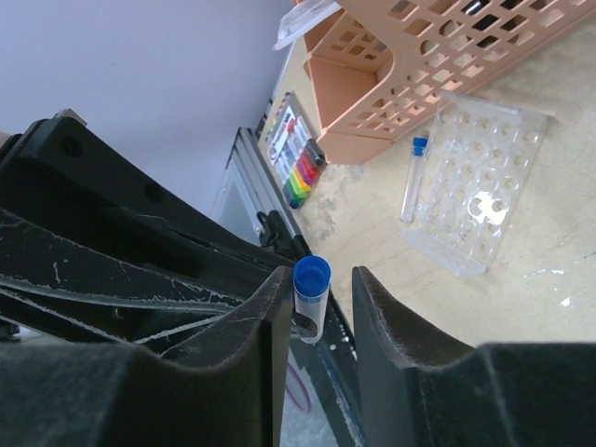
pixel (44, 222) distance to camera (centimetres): 15.2
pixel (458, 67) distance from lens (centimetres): 29.7
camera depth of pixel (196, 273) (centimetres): 17.6
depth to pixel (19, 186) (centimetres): 14.8
